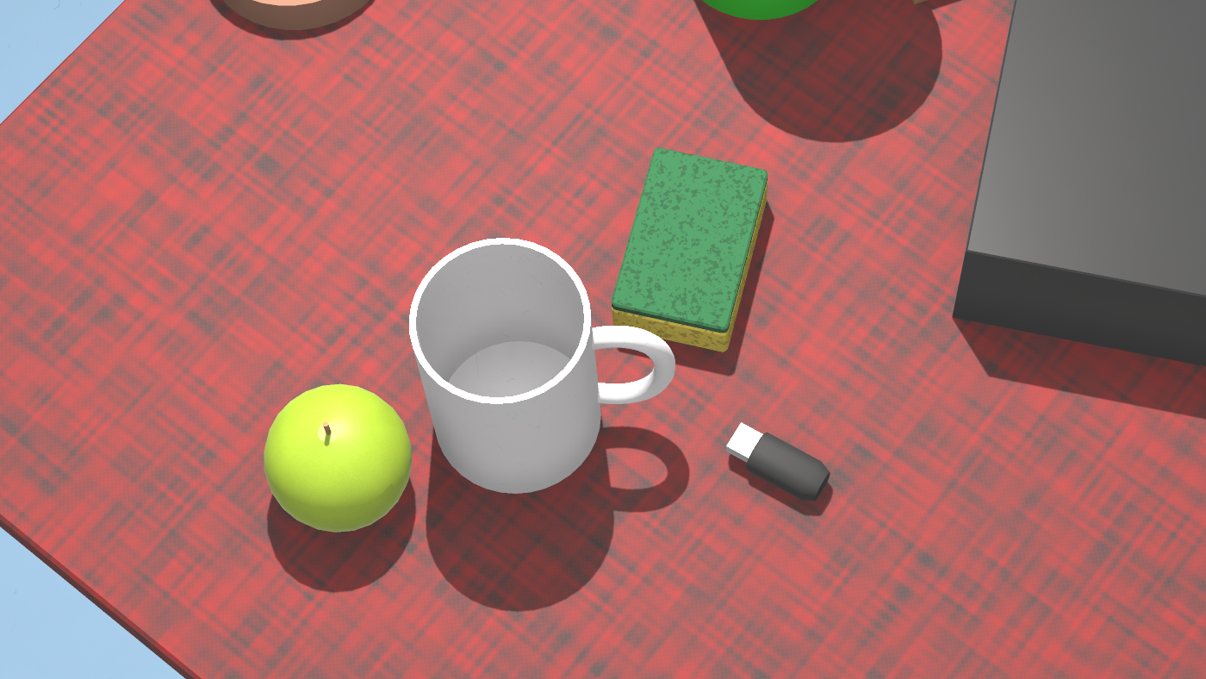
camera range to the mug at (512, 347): 4.0 feet.
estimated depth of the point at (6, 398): 4.1 feet.
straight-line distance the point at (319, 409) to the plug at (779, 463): 0.7 feet.
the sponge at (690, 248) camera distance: 4.0 feet.
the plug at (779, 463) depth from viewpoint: 3.9 feet.
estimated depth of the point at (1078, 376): 4.0 feet.
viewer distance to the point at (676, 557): 3.9 feet.
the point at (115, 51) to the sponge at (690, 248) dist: 1.1 feet.
